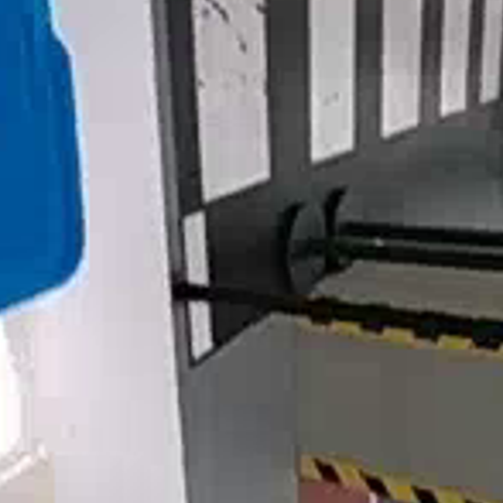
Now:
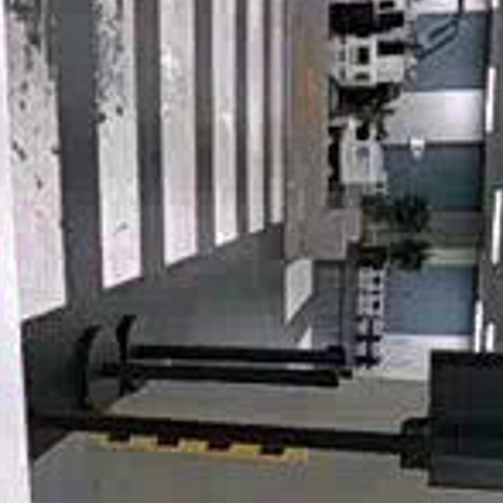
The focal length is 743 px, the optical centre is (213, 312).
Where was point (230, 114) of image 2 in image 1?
out of view
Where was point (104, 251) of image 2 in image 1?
[313, 122]
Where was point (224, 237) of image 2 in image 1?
[450, 107]
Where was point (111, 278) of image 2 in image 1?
[319, 152]
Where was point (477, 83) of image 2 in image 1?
out of view
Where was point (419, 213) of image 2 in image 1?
out of view
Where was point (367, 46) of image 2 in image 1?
out of view
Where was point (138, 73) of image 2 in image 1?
out of view
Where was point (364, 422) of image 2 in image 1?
out of view
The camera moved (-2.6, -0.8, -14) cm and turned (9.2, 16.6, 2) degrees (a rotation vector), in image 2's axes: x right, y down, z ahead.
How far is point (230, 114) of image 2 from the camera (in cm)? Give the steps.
Match in image 1: out of view, so can't triangulate
Depth by eye ~ 464.0 cm
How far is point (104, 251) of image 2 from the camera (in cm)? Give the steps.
Match in image 1: (313, 122)
Lens distortion: small
Without the rotation = (313, 122) rotated by (-9.2, -16.6, -2) degrees = (91, 246)
Disparity in x = 91 - 104 = -13 px
Pixels from centre = 91 - 213 = -122 px
Depth = (focal length * move right - pixels from centre * move ahead) / disparity = (743 * (-2.6) - (-122) * (-14)) / (-13) = (-1931.8 - 1708) / (-13) = -3639.8 / (-13) = 280.0 cm
